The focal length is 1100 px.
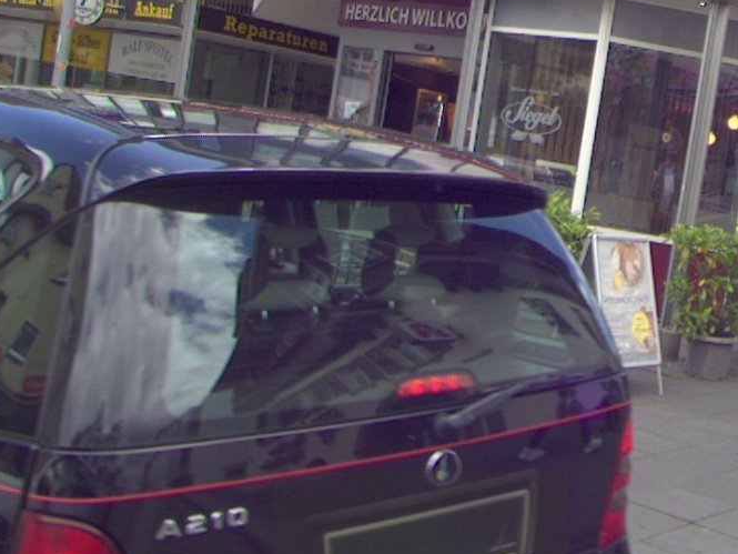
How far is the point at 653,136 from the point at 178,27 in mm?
6834

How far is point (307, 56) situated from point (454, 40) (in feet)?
13.7

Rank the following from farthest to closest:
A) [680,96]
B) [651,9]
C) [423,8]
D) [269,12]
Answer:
[269,12] → [680,96] → [423,8] → [651,9]

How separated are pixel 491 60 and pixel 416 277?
850 cm

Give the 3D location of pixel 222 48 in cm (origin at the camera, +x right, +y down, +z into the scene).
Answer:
(-214, -333, 1700)

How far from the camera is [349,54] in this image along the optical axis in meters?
13.4

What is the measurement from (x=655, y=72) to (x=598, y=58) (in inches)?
118

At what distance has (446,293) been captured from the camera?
2674 mm

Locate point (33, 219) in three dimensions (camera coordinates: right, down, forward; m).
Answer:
(-0.78, -0.14, 2.79)

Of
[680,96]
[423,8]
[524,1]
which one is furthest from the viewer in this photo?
[680,96]

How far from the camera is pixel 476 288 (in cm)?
276

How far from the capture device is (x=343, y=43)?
43.8 feet

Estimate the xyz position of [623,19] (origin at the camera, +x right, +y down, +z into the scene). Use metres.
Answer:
(2.31, -2.24, 9.61)

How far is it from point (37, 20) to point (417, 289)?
1954 cm

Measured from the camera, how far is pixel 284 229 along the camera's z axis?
231cm

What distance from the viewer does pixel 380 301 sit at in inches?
125

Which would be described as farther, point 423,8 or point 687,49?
point 423,8

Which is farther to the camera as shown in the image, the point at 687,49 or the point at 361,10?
the point at 361,10

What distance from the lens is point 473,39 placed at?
1055cm

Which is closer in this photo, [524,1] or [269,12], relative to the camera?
[524,1]

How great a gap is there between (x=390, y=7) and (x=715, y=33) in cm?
508

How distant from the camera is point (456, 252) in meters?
2.38

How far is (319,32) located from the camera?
51.6ft
